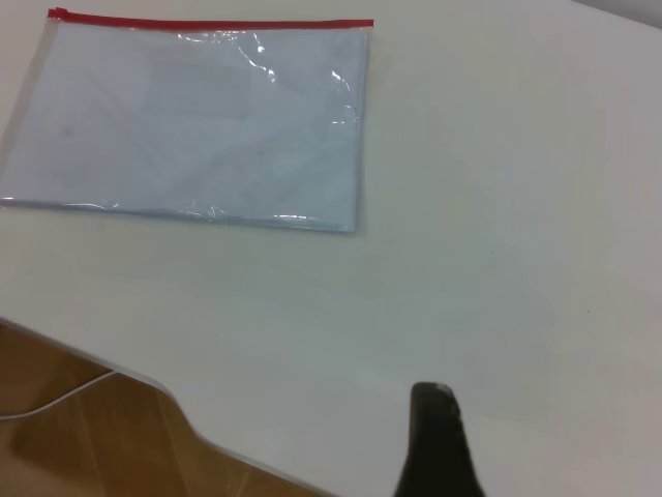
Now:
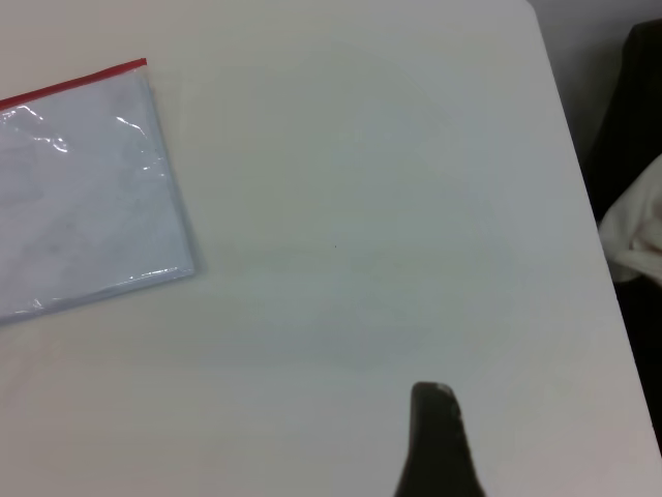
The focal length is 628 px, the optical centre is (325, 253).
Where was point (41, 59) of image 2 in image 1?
out of view
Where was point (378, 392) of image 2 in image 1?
[489, 408]
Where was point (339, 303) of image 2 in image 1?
[480, 310]
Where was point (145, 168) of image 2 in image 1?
[340, 122]
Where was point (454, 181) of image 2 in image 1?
[639, 233]
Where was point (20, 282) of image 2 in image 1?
[203, 187]
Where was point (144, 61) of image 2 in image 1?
[371, 23]
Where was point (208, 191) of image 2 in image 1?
[390, 161]
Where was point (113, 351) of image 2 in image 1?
[261, 276]
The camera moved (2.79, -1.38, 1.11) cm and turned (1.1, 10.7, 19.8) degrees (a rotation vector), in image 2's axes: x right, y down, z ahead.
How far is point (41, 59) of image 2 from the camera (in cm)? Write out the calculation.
Match in image 1: out of view, so can't triangulate
Depth ≈ 62.7 cm
